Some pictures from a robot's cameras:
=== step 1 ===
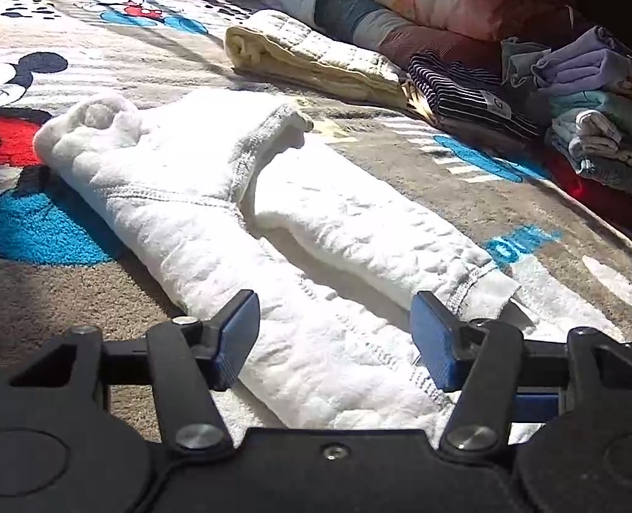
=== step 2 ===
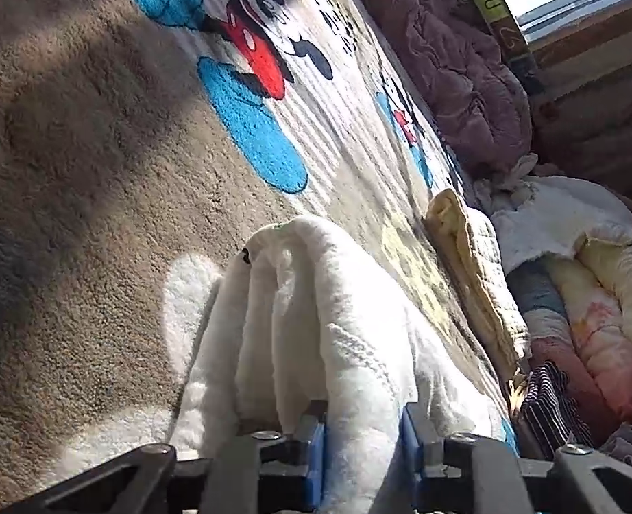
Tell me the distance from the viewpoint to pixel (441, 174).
About 99.9 cm.
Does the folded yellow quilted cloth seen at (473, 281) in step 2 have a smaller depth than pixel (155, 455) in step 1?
No.
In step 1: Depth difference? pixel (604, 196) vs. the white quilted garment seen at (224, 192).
About 30.1 cm.
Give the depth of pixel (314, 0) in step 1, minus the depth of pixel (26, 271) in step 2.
79.5 cm.
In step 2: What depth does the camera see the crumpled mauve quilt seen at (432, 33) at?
About 143.5 cm.
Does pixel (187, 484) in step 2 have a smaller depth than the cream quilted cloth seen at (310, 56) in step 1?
Yes.
